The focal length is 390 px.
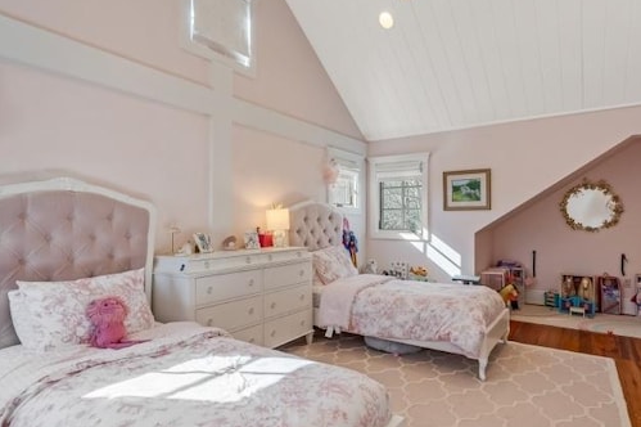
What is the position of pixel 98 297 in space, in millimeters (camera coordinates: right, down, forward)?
(-1284, 487, 2255)

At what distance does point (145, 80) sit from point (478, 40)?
330 cm

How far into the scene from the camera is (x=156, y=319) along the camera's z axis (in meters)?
2.94

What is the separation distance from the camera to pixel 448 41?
420 centimetres

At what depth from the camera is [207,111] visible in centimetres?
349

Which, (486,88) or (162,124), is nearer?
(162,124)

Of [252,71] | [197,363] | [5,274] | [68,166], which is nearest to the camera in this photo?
[197,363]

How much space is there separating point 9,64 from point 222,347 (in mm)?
2094

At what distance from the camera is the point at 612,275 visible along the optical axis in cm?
545

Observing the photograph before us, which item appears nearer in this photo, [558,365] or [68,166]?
[68,166]

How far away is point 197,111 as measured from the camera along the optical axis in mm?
3404

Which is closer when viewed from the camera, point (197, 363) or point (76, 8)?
point (197, 363)

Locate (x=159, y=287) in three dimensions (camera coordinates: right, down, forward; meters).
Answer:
(-1.21, 0.56, 2.93)

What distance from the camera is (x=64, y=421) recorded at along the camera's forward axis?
1.37 m

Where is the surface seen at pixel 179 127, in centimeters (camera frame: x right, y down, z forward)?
(-119, -72, 328)

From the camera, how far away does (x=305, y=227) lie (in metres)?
4.58

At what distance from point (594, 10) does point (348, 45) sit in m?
2.47

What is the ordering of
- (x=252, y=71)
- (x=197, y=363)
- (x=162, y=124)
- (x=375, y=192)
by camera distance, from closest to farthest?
(x=197, y=363) → (x=162, y=124) → (x=252, y=71) → (x=375, y=192)

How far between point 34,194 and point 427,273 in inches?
177

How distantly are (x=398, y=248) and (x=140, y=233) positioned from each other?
373cm

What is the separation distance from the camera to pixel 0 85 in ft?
7.56

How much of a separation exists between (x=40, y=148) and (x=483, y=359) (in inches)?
138

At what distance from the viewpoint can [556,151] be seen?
4.56m
